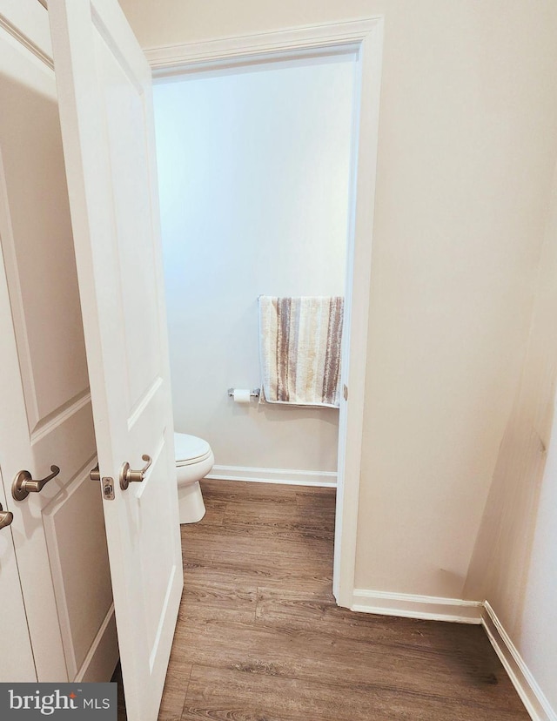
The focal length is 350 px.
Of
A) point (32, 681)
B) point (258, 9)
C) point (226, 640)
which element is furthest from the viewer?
point (226, 640)

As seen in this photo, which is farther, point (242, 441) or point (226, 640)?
point (242, 441)

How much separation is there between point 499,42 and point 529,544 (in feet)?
5.01

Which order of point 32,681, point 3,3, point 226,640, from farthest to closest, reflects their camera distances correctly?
point 226,640, point 32,681, point 3,3

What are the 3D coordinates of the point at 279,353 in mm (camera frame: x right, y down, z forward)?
(8, -39, 2080)

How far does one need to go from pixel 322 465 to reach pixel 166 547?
1.23m

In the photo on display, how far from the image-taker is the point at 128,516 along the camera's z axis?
2.73 ft

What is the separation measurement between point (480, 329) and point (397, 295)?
298 millimetres

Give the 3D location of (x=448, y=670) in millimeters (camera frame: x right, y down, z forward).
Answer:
(598, 1090, 1229)

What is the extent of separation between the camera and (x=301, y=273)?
2025 millimetres

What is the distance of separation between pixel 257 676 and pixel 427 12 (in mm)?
2151

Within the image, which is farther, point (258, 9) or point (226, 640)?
point (226, 640)

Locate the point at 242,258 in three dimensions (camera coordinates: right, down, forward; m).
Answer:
(-0.21, -0.60, 2.04)

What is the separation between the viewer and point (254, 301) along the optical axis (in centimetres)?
209

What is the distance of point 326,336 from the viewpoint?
203cm

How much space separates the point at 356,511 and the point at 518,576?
565mm

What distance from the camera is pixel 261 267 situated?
2.04 m

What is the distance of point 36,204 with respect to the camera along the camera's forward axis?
818mm

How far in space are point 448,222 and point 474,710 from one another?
1.55 meters

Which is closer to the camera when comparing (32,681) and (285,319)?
(32,681)

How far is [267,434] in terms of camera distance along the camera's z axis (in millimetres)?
2256

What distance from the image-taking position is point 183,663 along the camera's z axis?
1.24 meters

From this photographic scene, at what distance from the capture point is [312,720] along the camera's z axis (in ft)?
3.57
